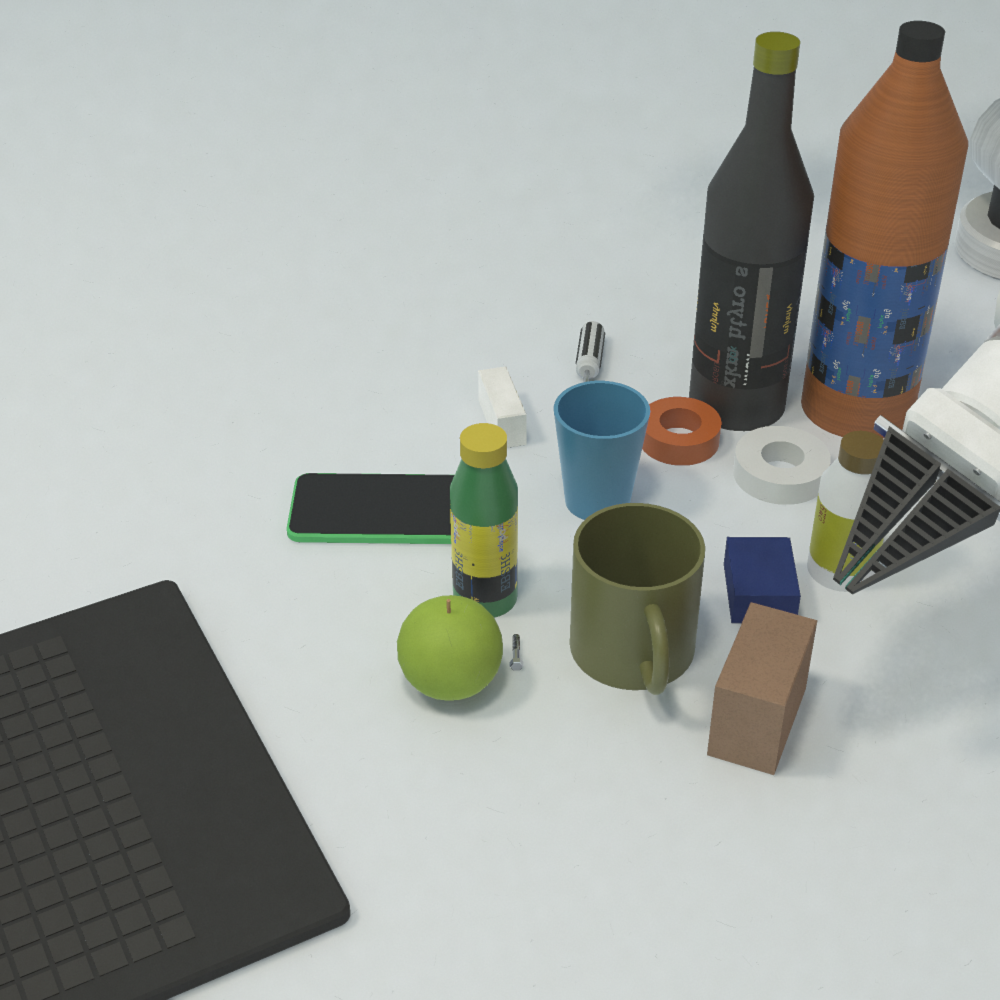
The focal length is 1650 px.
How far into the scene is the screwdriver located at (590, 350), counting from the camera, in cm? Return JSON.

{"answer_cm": 131.8}

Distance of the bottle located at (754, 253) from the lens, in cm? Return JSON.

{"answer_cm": 116.7}

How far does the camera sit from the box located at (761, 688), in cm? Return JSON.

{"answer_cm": 97.5}

